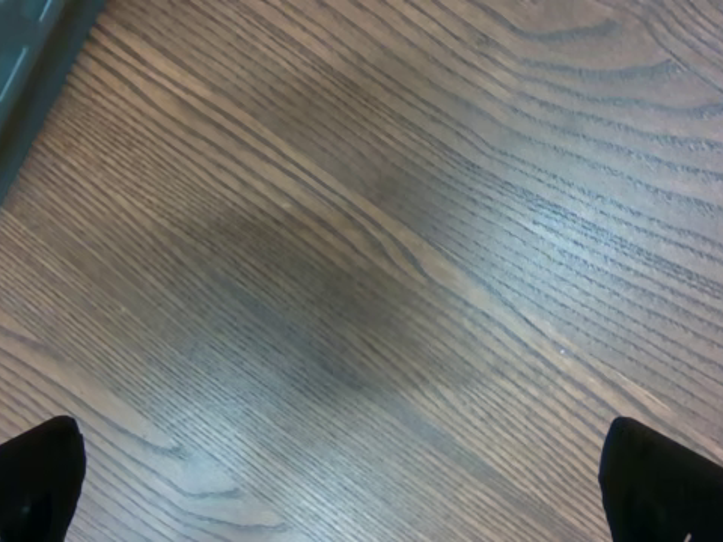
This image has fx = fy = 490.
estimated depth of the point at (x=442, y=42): 9 in
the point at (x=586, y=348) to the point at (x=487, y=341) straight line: 2 in
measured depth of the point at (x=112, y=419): 10 in
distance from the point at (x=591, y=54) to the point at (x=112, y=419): 12 in
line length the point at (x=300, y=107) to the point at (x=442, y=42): 3 in
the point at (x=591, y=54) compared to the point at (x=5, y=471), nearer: the point at (x=5, y=471)
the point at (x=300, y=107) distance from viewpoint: 9 in
